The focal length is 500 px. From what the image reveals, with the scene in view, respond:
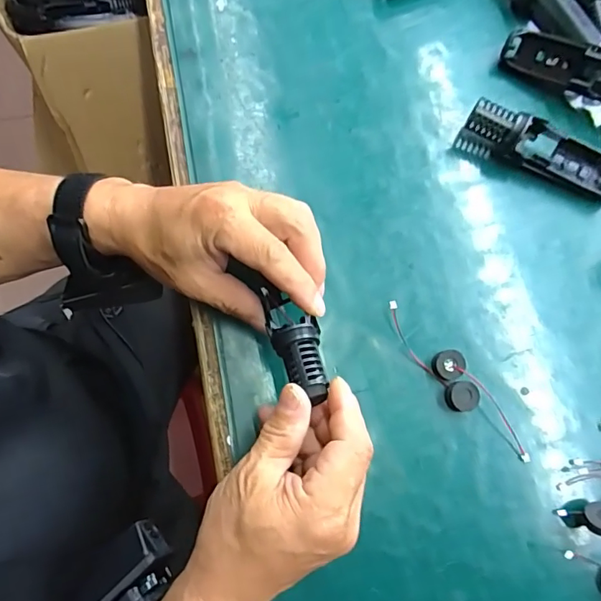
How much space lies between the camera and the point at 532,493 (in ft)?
1.10

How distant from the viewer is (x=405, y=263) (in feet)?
1.23

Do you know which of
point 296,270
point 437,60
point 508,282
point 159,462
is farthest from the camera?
point 159,462

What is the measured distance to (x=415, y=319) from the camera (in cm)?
36.5

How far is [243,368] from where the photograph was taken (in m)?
0.34

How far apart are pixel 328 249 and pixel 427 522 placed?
202 mm

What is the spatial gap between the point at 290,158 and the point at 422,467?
24.8cm

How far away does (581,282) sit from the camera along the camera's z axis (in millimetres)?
381

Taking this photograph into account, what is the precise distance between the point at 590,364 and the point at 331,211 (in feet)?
0.70

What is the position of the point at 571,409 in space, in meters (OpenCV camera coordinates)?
(0.187, 0.076, 0.354)

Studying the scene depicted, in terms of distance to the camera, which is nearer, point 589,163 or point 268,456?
point 268,456

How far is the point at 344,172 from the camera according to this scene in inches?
15.41

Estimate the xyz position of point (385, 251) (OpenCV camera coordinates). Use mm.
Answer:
(62, -35, 377)

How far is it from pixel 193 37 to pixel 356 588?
42.7 centimetres

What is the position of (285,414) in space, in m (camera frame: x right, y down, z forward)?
(-0.009, 0.065, 0.275)

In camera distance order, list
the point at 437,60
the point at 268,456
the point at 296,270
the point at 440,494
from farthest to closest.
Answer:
the point at 437,60 → the point at 440,494 → the point at 296,270 → the point at 268,456

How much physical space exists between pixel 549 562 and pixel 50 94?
2.285 ft

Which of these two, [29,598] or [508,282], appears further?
[508,282]

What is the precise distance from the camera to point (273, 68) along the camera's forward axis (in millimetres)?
411

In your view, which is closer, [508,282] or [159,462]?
[508,282]

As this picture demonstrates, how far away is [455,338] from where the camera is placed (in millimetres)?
363

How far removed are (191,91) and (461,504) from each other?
0.37 metres

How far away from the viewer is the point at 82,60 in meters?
0.59
